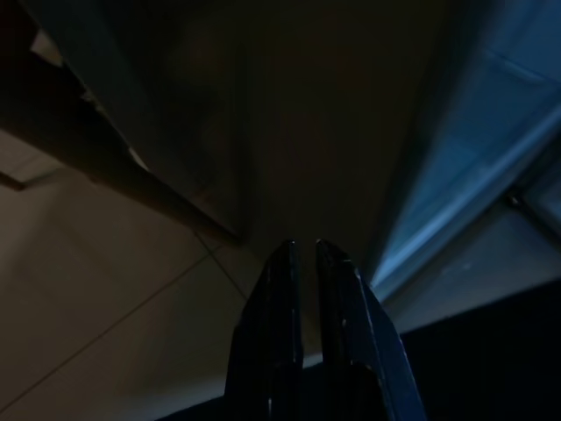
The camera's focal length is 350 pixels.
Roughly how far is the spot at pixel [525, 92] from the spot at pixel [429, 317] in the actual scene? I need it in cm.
42.1 cm
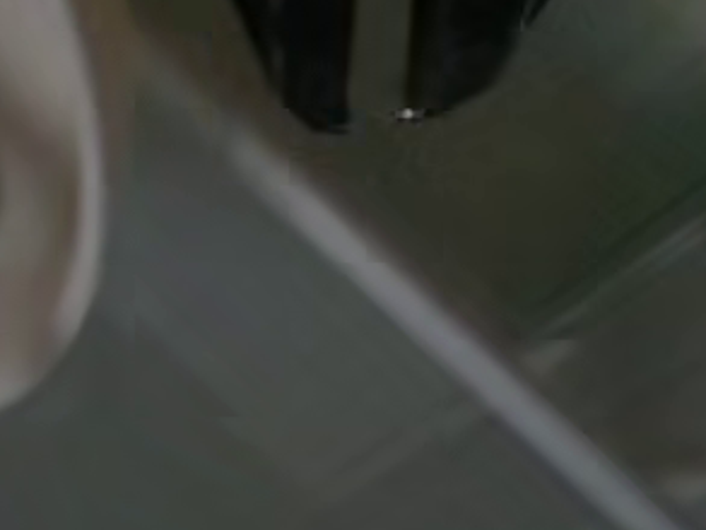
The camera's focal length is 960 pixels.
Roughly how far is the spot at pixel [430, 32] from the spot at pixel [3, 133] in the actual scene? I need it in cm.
13.6 cm
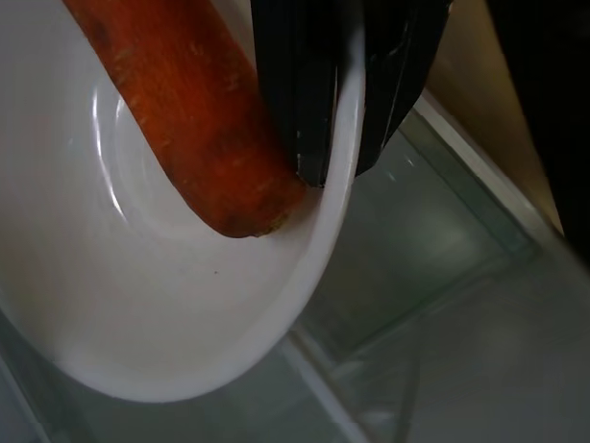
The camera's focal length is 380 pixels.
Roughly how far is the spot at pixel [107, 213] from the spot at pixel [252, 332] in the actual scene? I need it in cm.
10.8 cm
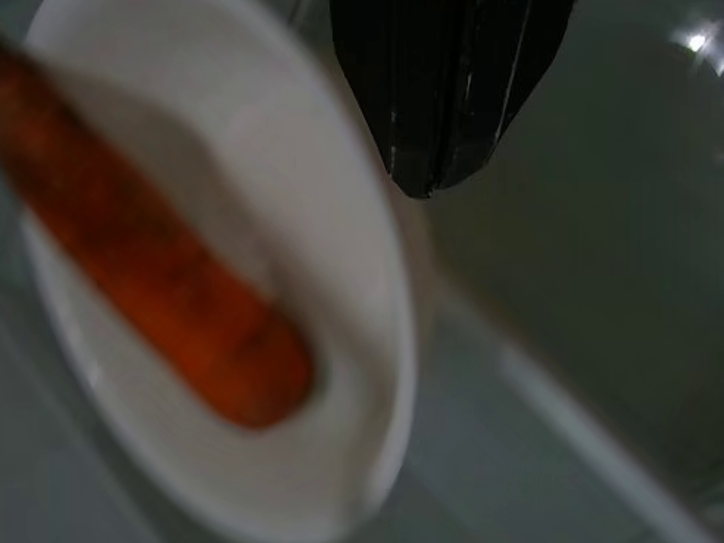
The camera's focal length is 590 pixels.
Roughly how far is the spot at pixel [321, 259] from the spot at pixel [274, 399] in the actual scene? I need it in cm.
4.5 cm
